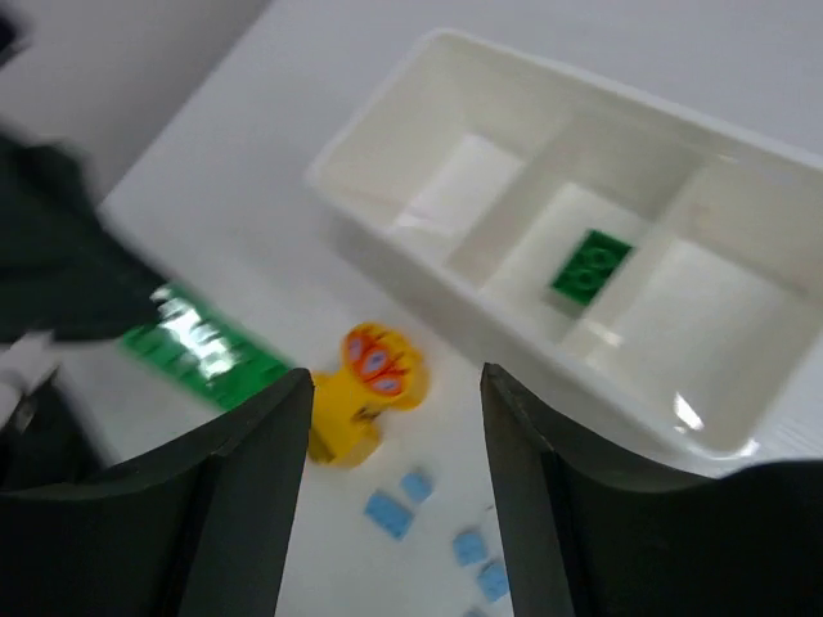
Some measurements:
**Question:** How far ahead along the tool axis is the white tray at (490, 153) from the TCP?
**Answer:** 26.9 centimeters.

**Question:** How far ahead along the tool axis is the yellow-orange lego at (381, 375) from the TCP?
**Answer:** 10.0 centimeters.

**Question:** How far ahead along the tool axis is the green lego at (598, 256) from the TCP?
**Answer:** 14.2 centimeters.

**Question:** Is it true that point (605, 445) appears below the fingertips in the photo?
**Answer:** Yes.

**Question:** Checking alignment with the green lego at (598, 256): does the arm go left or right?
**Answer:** Right.

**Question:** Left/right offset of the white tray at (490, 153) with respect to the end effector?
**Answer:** Right by 6.7 centimeters.

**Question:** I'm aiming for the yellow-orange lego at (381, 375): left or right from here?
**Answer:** Left.

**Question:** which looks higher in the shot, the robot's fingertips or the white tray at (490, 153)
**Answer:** The white tray at (490, 153).

